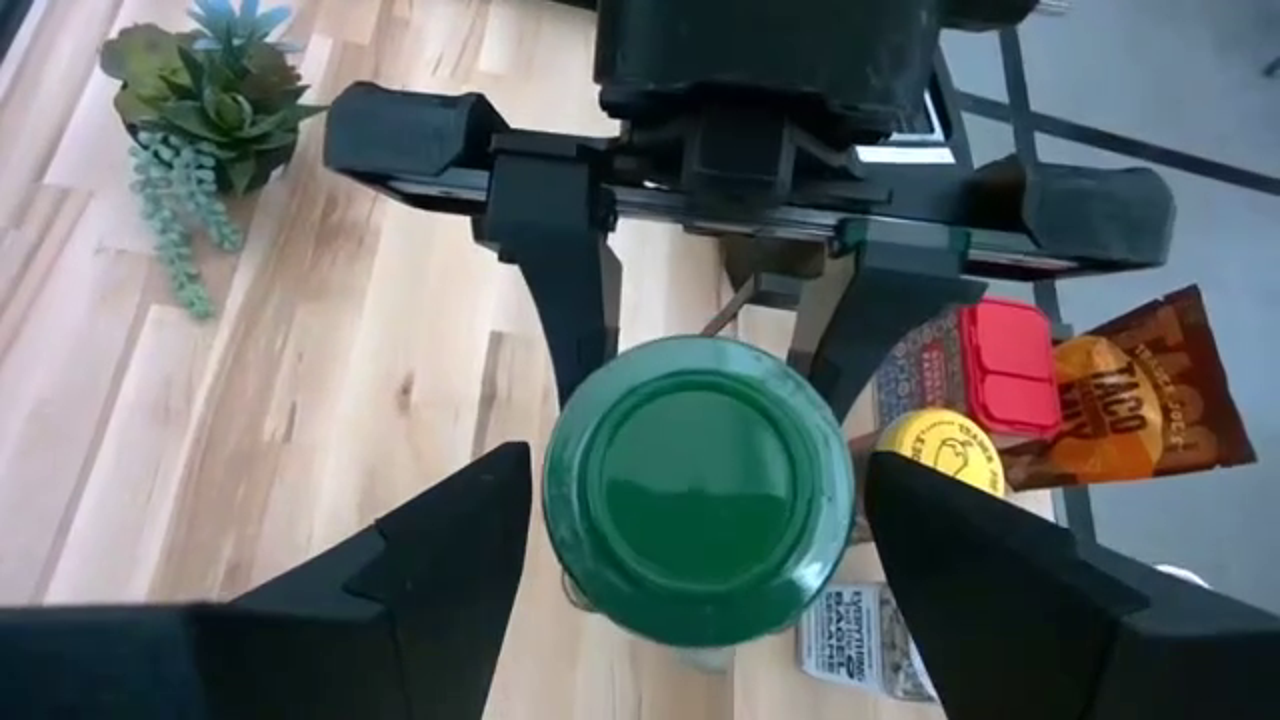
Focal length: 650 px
> How wide does the green lid measure? Use centimeters.
4.2 centimeters
> What distance separates the green lid from the camera? Use centimeters.
8.8 centimeters
